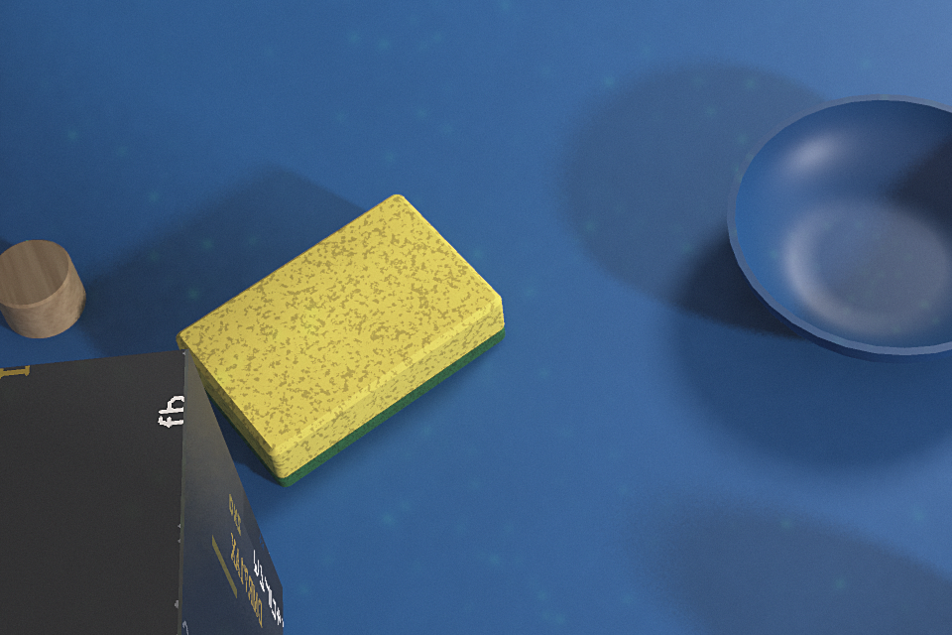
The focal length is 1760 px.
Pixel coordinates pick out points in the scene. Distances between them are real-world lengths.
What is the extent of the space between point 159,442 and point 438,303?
192mm

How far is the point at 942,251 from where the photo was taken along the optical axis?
2.164ft

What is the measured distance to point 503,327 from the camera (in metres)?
0.65

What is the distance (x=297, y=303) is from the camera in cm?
64.2

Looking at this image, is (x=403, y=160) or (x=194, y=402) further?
(x=403, y=160)

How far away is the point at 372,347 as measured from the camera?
62.9 cm

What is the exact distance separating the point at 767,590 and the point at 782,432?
0.06 m

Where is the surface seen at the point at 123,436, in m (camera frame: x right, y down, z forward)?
(-0.093, 0.031, 0.465)

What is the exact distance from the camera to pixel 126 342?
0.67m

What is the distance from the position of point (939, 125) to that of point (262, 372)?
27.2 cm

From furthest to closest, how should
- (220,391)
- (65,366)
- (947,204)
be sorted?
(947,204), (220,391), (65,366)

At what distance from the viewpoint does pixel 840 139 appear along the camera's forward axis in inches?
26.62

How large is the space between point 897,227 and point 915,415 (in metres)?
0.08

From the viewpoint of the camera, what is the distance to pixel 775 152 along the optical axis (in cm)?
66.7

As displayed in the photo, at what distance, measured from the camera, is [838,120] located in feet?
2.21

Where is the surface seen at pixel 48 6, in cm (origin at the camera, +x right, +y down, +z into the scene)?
(-18.8, -13.7, 77.3)
